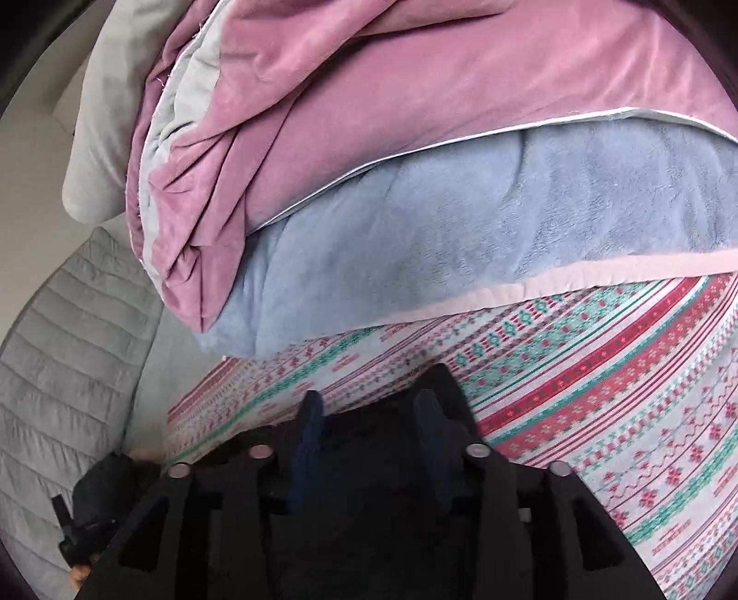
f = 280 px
how far the spot at (601, 375) from the spot at (552, 390)
(in cm) Don't use digits.
=> five centimetres
Next, the distance between the spot at (487, 255) and the spot at (350, 136). (in cm) Don't use digits.
=> fourteen centimetres
Which is the far one, the spot at (512, 190) or the spot at (487, 255)?
=> the spot at (487, 255)
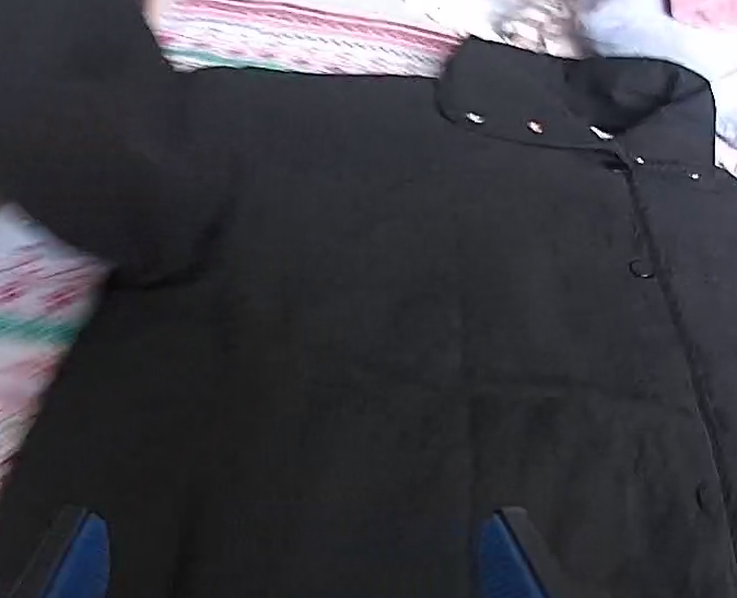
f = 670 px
how far the spot at (394, 405) from the spot at (652, 440)
(in cm) Don't use digits.
=> twelve centimetres
Next, the distance between the spot at (199, 431) and the spot at (501, 217). (in cm) Don't use digits.
=> twenty centimetres
Which is the far one, the spot at (584, 563) or the spot at (501, 217)?
=> the spot at (501, 217)
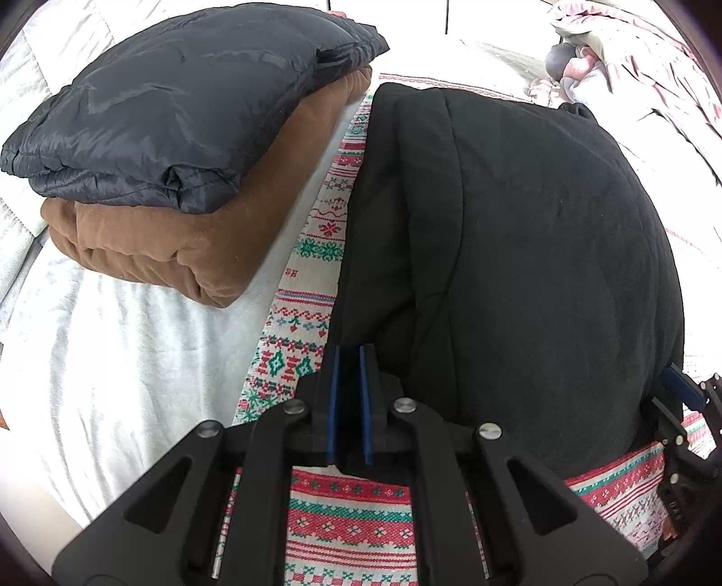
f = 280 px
how far the spot at (532, 309) from the spot at (506, 146)
(in cm) Don't use digits.
=> twelve centimetres
Next, the distance between the spot at (371, 405) and the spot at (209, 132). (in cm) Don't use digits.
=> thirteen centimetres
Which is the far one, the spot at (371, 405) or the spot at (209, 132)?
=> the spot at (209, 132)
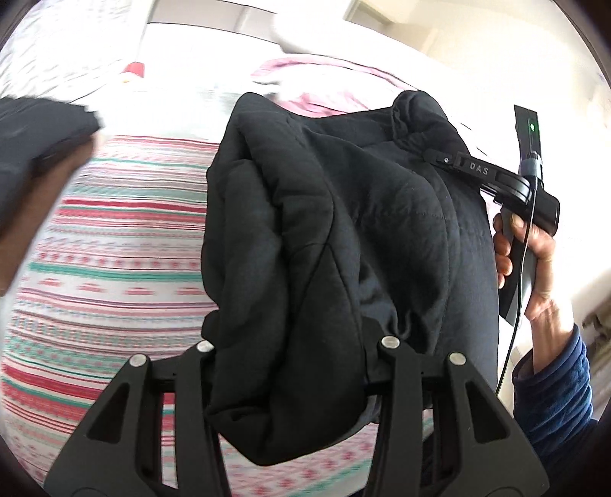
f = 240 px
how far the spot at (274, 358) from the spot at (231, 316)
(in cm) Don't use digits.
=> two centimetres
Next, the distance between the spot at (192, 331) and the spot at (345, 416). (in cm) Don't use digits.
=> twenty-six centimetres
Which is the far one, the spot at (472, 145) or the spot at (345, 416)?
=> the spot at (472, 145)
